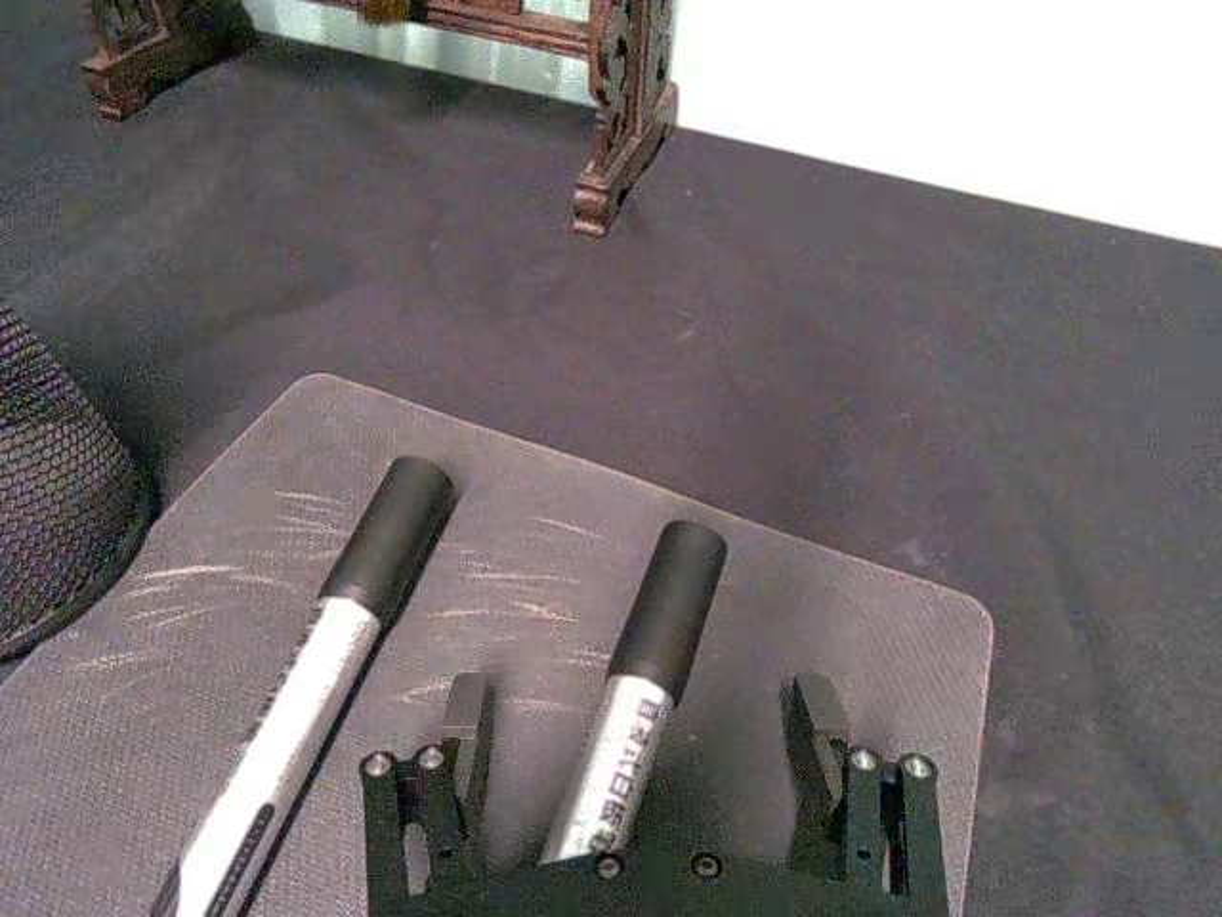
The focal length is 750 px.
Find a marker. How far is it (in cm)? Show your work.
Pixel: (363, 597)
Endpoints: (281, 683), (336, 713)
Apparent size = √((336 - 281)² + (713 - 683)²) = 63 px
True size ≈ 1.5 cm
Depth = focal length × true size / apparent size = 750 × 1.5 / 63 = 17.9 cm
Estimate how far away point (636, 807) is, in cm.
16.4
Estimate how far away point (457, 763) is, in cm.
14.2
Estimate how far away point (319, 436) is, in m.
0.24
